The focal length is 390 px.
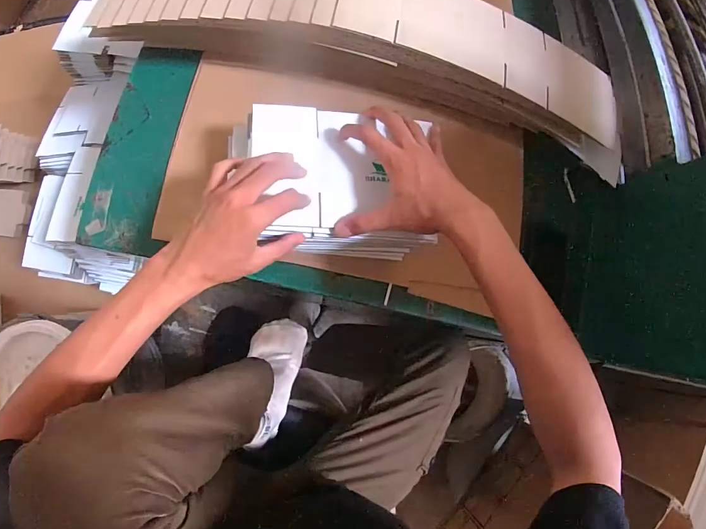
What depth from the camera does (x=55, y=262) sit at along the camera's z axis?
654mm

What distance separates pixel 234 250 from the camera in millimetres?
341

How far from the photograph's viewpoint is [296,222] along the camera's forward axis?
394 mm

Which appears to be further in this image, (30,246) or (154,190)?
(30,246)

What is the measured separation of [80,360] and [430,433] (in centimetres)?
53.1

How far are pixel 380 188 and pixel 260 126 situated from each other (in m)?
0.146

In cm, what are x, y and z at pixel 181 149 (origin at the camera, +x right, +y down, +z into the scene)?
(-22.6, -16.2, 46.9)

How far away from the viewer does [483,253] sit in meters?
0.327

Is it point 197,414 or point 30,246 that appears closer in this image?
point 197,414

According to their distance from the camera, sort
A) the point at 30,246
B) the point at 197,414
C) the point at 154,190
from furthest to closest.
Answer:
the point at 30,246 > the point at 154,190 > the point at 197,414

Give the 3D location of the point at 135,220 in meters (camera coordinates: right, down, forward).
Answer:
(-0.282, -0.065, 0.447)

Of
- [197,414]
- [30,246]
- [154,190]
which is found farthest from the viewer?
[30,246]

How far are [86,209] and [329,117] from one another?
1.146ft

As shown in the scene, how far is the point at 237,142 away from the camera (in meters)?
0.419

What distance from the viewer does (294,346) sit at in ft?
2.093

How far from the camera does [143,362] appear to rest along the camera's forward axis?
789mm

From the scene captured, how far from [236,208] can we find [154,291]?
4.10 inches

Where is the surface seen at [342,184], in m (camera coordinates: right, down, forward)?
(-0.010, -0.088, 0.417)

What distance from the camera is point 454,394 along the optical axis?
0.635 metres

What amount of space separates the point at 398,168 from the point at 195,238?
20.7 cm

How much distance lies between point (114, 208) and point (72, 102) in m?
0.539

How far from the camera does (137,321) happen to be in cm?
29.4
